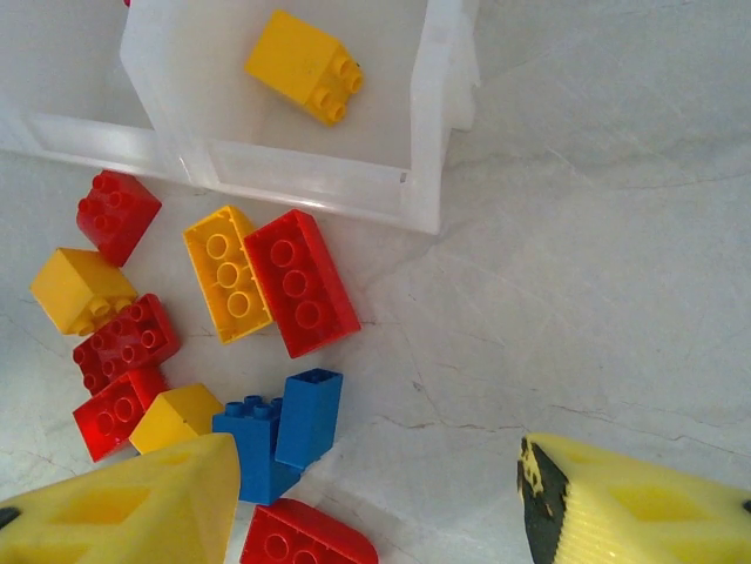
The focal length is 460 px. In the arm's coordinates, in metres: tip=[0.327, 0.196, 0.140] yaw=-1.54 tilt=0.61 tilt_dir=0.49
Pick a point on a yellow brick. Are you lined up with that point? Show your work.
Yellow brick: at (178, 416)
Going straight down, the gripper lands at: (456, 379)
Offset right in the picture ≈ -0.132 m
Offset up in the picture ≈ -0.018 m
Picture right, in the arm's axes = (cos(yaw), sin(yaw)) = (cos(-1.54), sin(-1.54)) = (0.031, -1.000)
Picture up, in the arm's axes = (-sin(yaw), cos(yaw)) = (1.000, 0.031)
Move = offset right · picture right + offset up · picture up = -0.132 · (0.031, -1.000) + (-0.018) · (1.000, 0.031) = (-0.022, 0.131) m
Goal = tip + move = (0.327, 0.196) + (-0.022, 0.131) = (0.305, 0.327) m
Length of the move = √((-0.022)² + 0.131²) = 0.133 m
Lined up (within 0.02 m)? 0.133 ≥ 0.02, so no
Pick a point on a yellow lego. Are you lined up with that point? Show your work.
Yellow lego: at (296, 59)
Going straight down, the gripper lands at: (456, 379)
Offset right in the picture ≈ -0.063 m
Offset up in the picture ≈ 0.144 m
Picture right, in the arm's axes = (cos(yaw), sin(yaw)) = (cos(-1.54), sin(-1.54)) = (0.031, -1.000)
Picture up, in the arm's axes = (-sin(yaw), cos(yaw)) = (1.000, 0.031)
Move = offset right · picture right + offset up · picture up = -0.063 · (0.031, -1.000) + 0.144 · (1.000, 0.031) = (0.142, 0.067) m
Goal = tip + move = (0.327, 0.196) + (0.142, 0.067) = (0.469, 0.263) m
Length of the move = √(0.142² + 0.067²) = 0.157 m
Lined up (within 0.02 m)? 0.157 ≥ 0.02, so no
